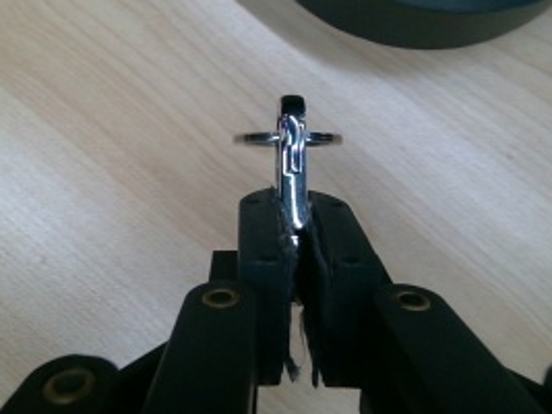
Is the small silver metal clasp at (292, 160) at a shallower depth than the surface at (493, 189)?
Answer: yep
For this photo, is the surface at (156, 50) or the surface at (271, 257) closer to the camera?
Answer: the surface at (271, 257)
what's the real distance the small silver metal clasp at (292, 160) to the surface at (271, 125)
Answer: 8.0 centimeters
So how far away from us is the surface at (271, 125) in this picture?
Answer: 16.7 centimeters
Tell me the distance from the viewpoint to the surface at (352, 400).
Answer: 16.2 centimeters
What distance is the surface at (474, 110) from the camera at?
Answer: 17.1 centimeters
